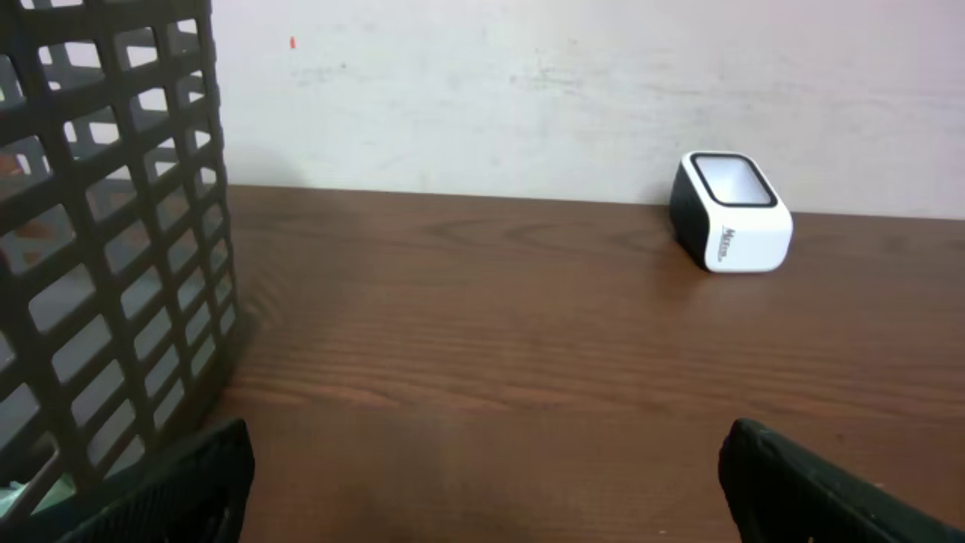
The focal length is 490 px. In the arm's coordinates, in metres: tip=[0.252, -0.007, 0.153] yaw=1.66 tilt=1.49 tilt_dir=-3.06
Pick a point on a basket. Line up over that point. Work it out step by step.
Basket: pixel (95, 243)
Spot straight below the gripper: below the picture
Offset right in the picture ≈ -0.141 m
Offset up in the picture ≈ 0.092 m
Picture right, in the arm's axes = (cos(yaw), sin(yaw)) = (cos(1.66), sin(1.66)) = (-0.089, 0.996)
Picture up, in the arm's axes = (-sin(yaw), cos(yaw)) = (-0.996, -0.089)
Move = offset right × picture right + offset up × picture up = -0.141 × (-0.089, 0.996) + 0.092 × (-0.996, -0.089) = (-0.079, -0.149) m
Target = tip + move = (0.252, -0.007) + (-0.079, -0.149) = (0.173, -0.156) m
Distance to move = √((-0.079)² + (-0.149)²) = 0.169 m
Lined up already (within 0.02 m)? 0.169 ≥ 0.02, so no
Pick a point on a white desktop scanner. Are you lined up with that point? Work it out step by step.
White desktop scanner: pixel (729, 211)
Spot straight below the gripper: below the picture
Offset right in the picture ≈ 0.240 m
Offset up in the picture ≈ 0.366 m
Picture right, in the arm's axes = (cos(yaw), sin(yaw)) = (cos(1.66), sin(1.66)) = (-0.089, 0.996)
Picture up, in the arm's axes = (-sin(yaw), cos(yaw)) = (-0.996, -0.089)
Move = offset right × picture right + offset up × picture up = 0.240 × (-0.089, 0.996) + 0.366 × (-0.996, -0.089) = (-0.386, 0.206) m
Target = tip + move = (0.252, -0.007) + (-0.386, 0.206) = (-0.134, 0.199) m
Distance to move = √((-0.386)² + 0.206²) = 0.438 m
Lined up (within 0.02 m)? 0.438 ≥ 0.02, so no
